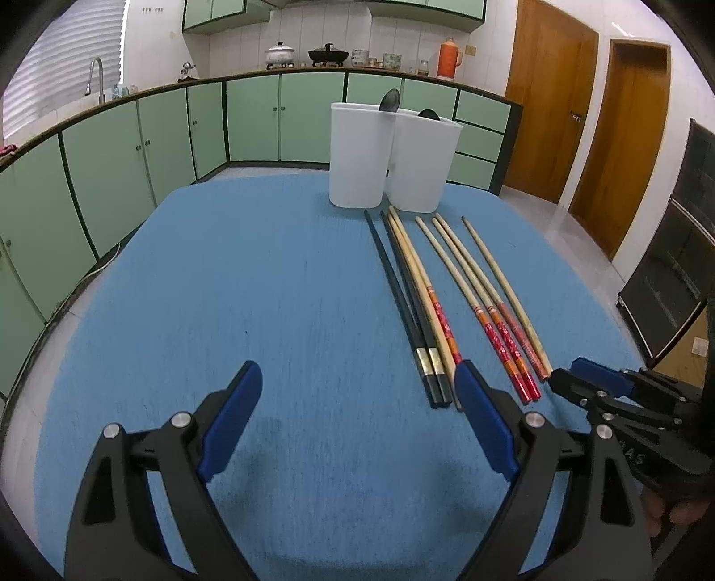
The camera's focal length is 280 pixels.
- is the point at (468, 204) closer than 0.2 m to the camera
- no
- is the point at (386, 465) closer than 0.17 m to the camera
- yes
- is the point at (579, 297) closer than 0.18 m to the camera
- no
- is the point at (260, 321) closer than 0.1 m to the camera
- no
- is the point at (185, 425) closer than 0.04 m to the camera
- no
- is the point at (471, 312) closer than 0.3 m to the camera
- yes
